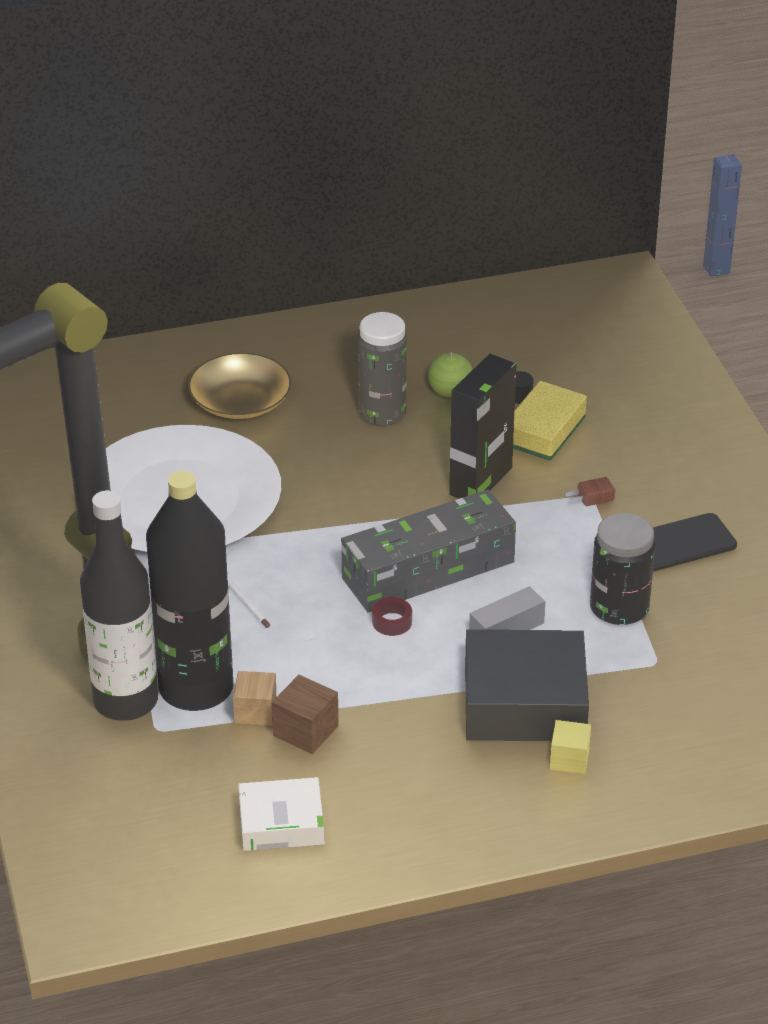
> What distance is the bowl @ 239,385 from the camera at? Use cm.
~329 cm.
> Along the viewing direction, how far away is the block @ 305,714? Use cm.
~274 cm.
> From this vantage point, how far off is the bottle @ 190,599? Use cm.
~271 cm.
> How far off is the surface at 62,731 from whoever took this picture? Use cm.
~279 cm.
